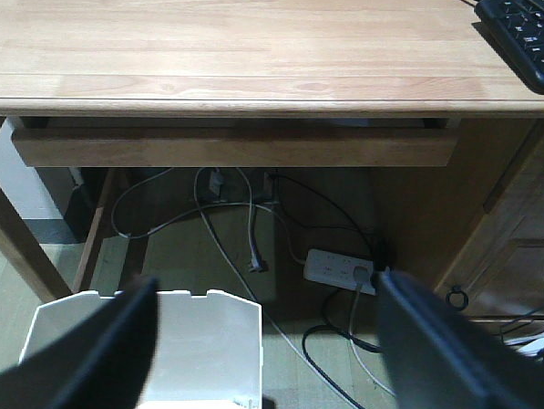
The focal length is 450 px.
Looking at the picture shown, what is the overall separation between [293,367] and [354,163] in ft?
2.180

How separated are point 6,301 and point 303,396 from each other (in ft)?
2.491

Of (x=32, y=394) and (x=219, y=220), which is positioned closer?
(x=32, y=394)

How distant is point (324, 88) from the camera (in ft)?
1.646

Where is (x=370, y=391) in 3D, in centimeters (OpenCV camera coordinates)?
(23.4, 44.2, 108.8)

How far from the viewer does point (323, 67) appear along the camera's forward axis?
1.724ft

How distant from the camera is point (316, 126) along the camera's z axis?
53.9 centimetres

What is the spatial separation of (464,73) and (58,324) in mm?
625

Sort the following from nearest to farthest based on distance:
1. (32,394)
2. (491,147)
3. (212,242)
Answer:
(32,394) < (491,147) < (212,242)

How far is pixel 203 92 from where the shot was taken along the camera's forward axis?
19.41 inches

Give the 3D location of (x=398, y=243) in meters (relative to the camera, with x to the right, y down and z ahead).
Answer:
(0.315, 0.096, 1.125)

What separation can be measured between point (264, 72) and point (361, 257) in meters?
0.846

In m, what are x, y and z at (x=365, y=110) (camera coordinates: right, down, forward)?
(0.103, -0.103, 0.492)

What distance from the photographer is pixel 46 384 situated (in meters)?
0.070

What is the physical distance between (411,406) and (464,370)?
13 millimetres

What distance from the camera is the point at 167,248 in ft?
4.196

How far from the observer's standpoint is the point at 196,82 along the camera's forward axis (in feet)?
1.649

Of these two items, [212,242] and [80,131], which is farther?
[212,242]

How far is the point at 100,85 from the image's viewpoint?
497 millimetres

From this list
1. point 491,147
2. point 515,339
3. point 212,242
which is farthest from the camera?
point 212,242

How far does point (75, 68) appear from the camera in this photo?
51.5 centimetres

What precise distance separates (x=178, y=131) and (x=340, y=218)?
2.912ft

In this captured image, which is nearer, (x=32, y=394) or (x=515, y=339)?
(x=32, y=394)
